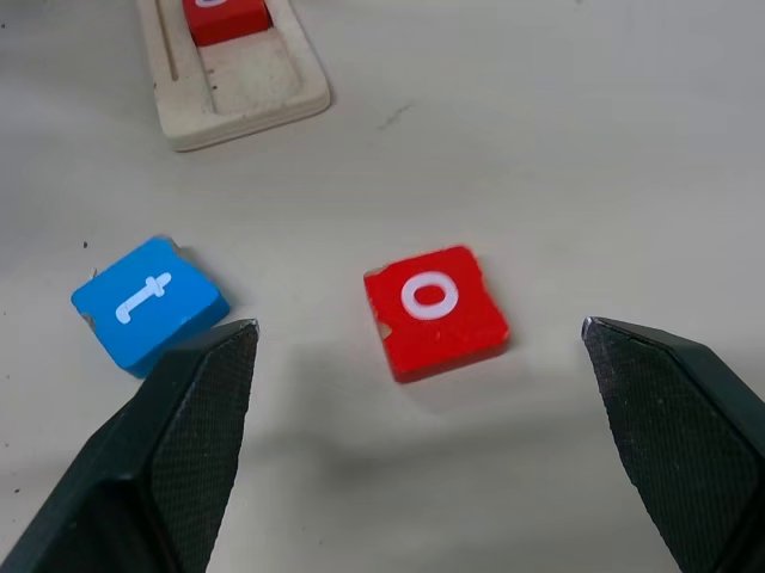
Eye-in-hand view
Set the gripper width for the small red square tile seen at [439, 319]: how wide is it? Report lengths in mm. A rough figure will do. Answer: 29 millimeters.
